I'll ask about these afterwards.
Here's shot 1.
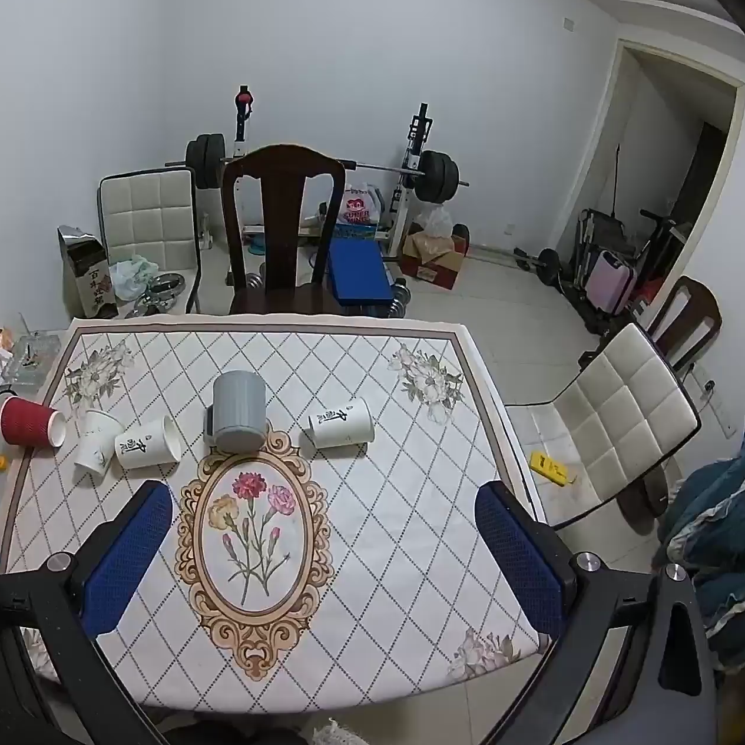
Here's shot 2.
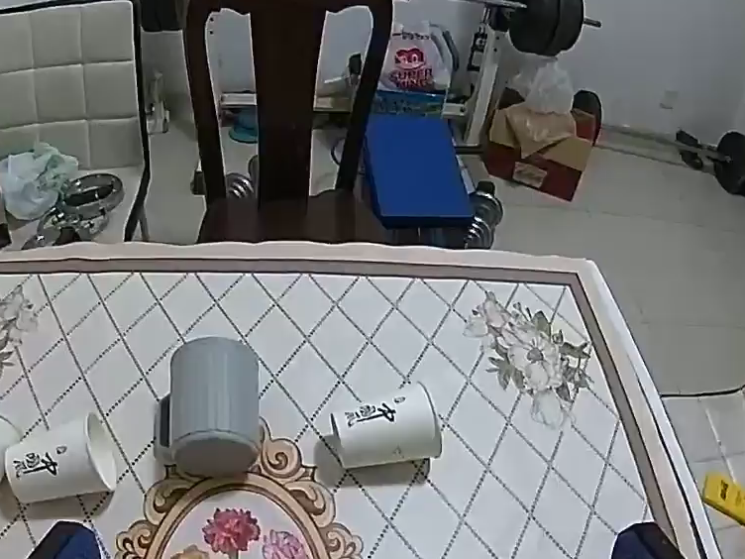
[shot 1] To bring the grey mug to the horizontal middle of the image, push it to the right.
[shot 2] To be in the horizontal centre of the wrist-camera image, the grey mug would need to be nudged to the right.
